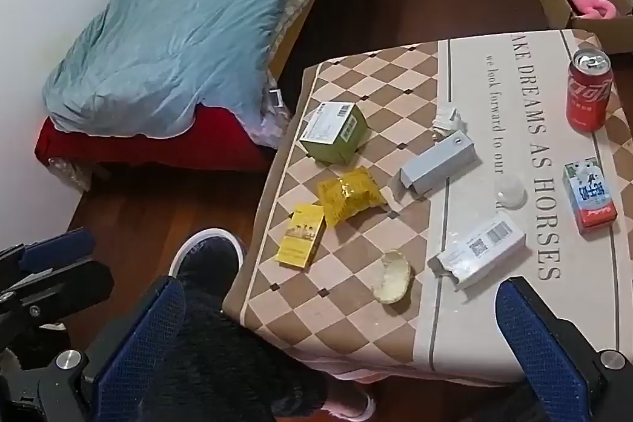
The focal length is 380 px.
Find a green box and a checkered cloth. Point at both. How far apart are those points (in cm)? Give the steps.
Green box: at (334, 134), depth ~ 57.9 cm
Checkered cloth: at (323, 311), depth ~ 48.8 cm
Offset in the image plane ~ 25.0 cm
Depth offset = 57.9 - 48.8 = 9.1 cm
Total distance = sqrt(offset in the image plane**2 + depth offset**2) = sqrt(25.0**2 + 9.1**2) = 26.6 cm
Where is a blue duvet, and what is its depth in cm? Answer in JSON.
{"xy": [185, 29], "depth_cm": 100.3}
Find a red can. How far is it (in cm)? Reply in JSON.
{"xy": [589, 71], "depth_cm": 38.3}
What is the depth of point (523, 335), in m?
0.099
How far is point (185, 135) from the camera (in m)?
1.158
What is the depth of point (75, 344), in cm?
127.2
